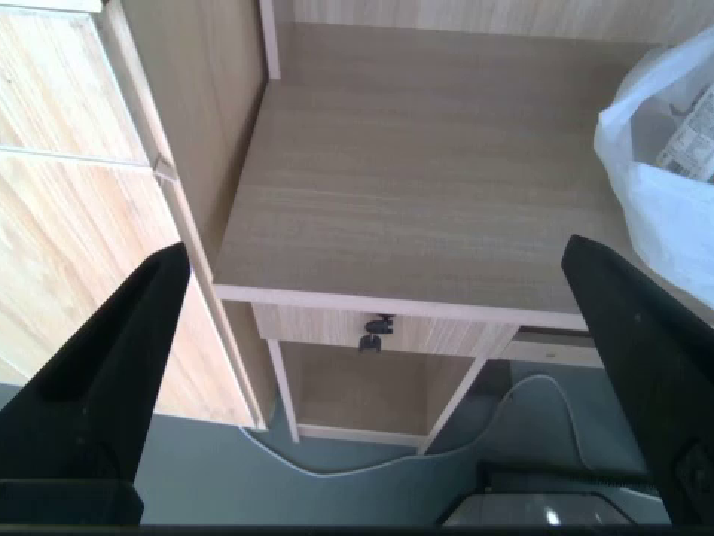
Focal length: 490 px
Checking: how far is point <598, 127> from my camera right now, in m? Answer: 0.504 metres
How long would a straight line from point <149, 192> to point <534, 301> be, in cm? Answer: 36.8 centimetres
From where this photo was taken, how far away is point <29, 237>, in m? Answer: 0.511 metres
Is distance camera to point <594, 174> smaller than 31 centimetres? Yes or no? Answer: no
